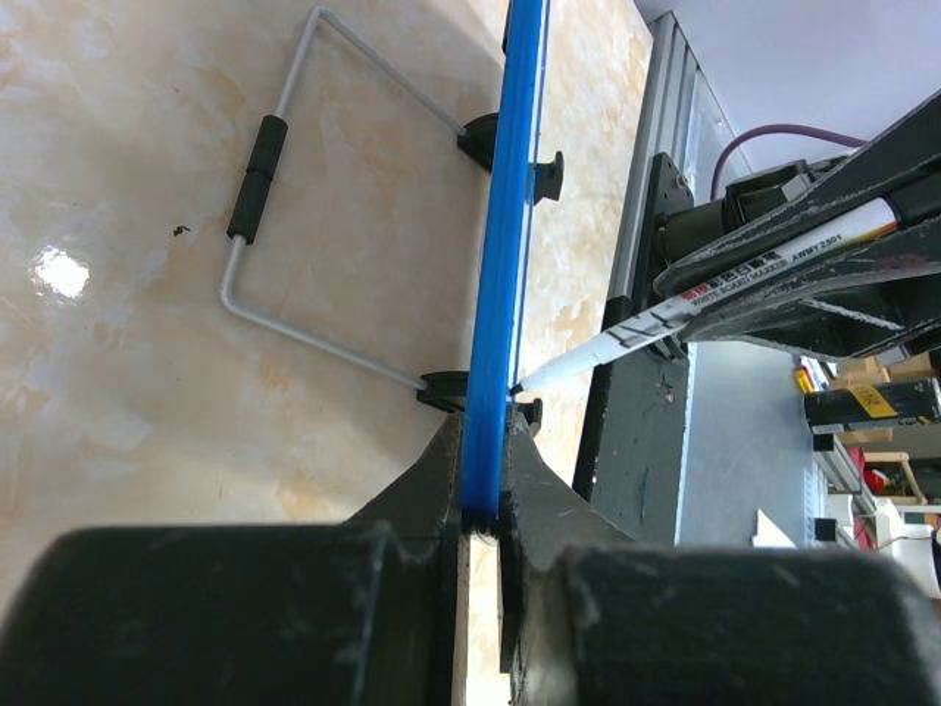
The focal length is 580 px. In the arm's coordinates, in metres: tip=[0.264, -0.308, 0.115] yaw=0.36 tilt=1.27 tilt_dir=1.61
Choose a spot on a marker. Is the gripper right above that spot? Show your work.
Marker: pixel (707, 289)
Where the gripper would land: (295, 451)
Error right in the image ≈ 0.060 m
Error up in the image ≈ 0.045 m
Image right, in the arm's axes = (cos(yaw), sin(yaw)) = (cos(0.36), sin(0.36)) = (0.936, 0.352)
Image up, in the arm's axes = (-sin(yaw), cos(yaw)) = (-0.352, 0.936)
Move = error right × image right + error up × image up = 0.060 × (0.936, 0.352) + 0.045 × (-0.352, 0.936) = (0.040, 0.063) m
Target = tip + move = (0.264, -0.308) + (0.040, 0.063) = (0.304, -0.245) m
Distance to move = √(0.040² + 0.063²) = 0.075 m
Lined up (within 0.02 m)? 0.075 ≥ 0.02, so no
